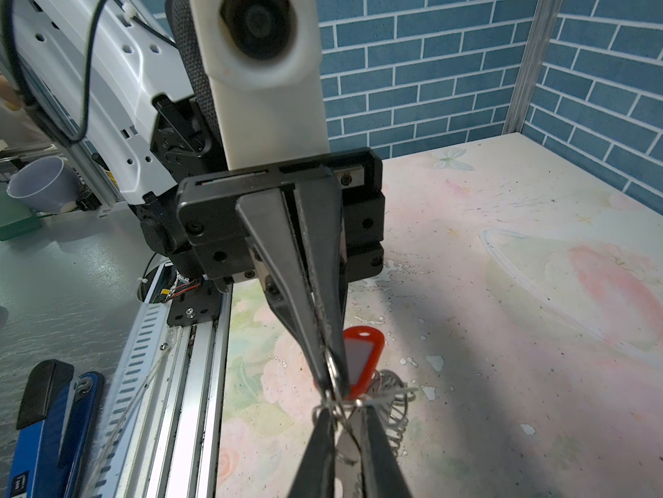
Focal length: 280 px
In the wrist camera image, pointing straight at the blue stapler at <53, 433> requires the gripper to move down.
The blue stapler at <53, 433> has a depth from the camera of 27.8 cm.
Relative to my fingers, the blue stapler at <53, 433> is on my left.
